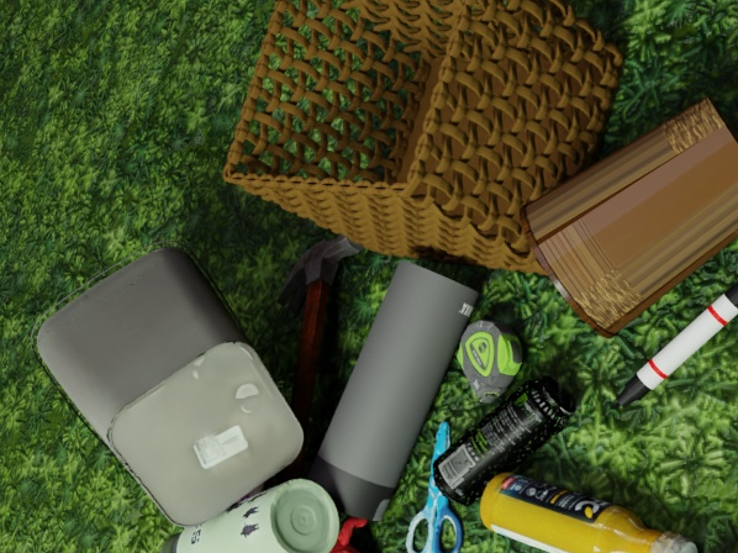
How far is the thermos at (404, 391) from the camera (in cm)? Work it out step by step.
Edges: (440, 275), (340, 509)
True size across the line of sight ≈ 24.2 cm
Size in pixels = √((440 - 340)² + (509 - 275)²) = 254 px
Focal length ≈ 1130 px
Distance from the camera = focal length · true size / size in pixels = 1130 · 24.2 / 254 = 107.7 cm
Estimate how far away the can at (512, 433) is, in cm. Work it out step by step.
Edges: (440, 491), (564, 389)
True size across the line of sight ≈ 14.1 cm
Size in pixels = √((564 - 440)² + (491 - 389)²) = 161 px
Distance from the camera = focal length · true size / size in pixels = 1130 · 14.1 / 161 = 99.0 cm
